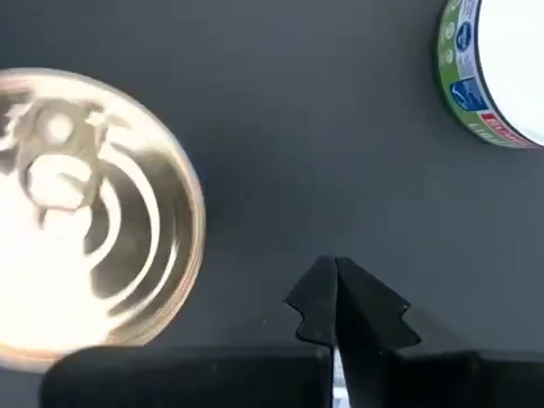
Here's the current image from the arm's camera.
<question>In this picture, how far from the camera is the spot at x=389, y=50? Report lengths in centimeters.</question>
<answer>about 15.0 centimeters</answer>
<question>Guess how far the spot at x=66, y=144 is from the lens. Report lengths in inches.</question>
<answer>about 4.0 inches</answer>
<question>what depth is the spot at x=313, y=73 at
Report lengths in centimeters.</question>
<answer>about 14.9 centimeters</answer>
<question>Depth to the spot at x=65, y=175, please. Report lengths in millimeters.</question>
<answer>about 103 millimeters</answer>
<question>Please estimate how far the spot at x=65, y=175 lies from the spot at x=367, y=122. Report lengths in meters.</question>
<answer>about 0.112 meters</answer>
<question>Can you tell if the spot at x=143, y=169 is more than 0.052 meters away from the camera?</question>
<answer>yes</answer>
